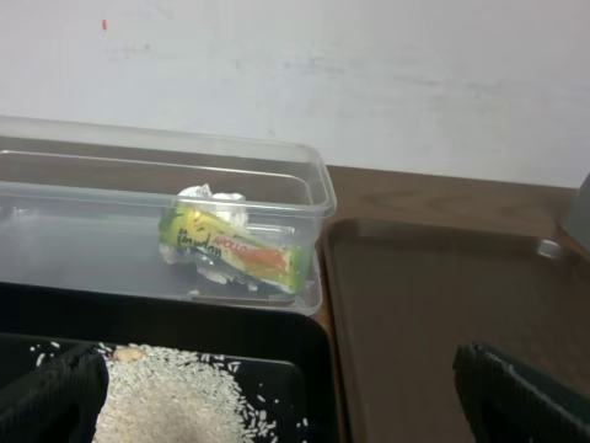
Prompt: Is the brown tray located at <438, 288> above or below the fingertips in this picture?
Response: The brown tray located at <438, 288> appears above the fingertips in the picture.

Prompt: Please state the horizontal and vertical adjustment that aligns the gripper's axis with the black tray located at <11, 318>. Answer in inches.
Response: Move the gripper 7.5 inches left and 4.5 inches down.

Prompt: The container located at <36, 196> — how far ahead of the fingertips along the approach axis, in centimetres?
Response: 18.0 centimetres or so.

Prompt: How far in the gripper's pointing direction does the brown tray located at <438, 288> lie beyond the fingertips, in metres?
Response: Looks like 0.249 metres.

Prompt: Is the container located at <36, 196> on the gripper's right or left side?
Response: That's left.

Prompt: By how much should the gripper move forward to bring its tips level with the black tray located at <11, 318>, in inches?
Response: That'd be 6.0 inches.

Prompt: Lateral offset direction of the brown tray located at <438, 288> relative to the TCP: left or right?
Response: The answer is right.

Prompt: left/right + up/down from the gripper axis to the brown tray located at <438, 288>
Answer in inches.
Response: Go 6.1 inches right and 6.1 inches down.

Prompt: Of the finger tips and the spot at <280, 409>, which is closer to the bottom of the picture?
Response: The spot at <280, 409> is nearer the bottom of the picture than the finger tips.

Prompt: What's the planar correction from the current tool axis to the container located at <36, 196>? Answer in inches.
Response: Aligning the claw with the container located at <36, 196> in the gripper frame takes 6.5 inches left and 1.2 inches down.

